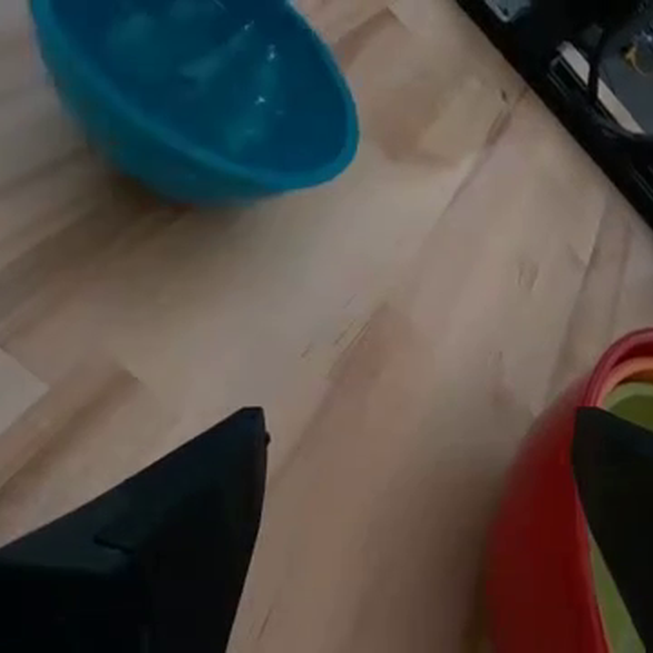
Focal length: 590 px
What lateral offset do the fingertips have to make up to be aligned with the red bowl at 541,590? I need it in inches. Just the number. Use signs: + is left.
-2.1

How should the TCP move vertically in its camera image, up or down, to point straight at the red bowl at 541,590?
down

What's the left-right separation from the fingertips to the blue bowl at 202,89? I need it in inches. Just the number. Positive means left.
+3.9

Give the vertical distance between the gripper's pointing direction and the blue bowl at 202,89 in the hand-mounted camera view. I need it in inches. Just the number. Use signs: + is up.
+2.7

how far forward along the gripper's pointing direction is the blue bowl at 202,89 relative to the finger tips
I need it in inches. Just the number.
8.9

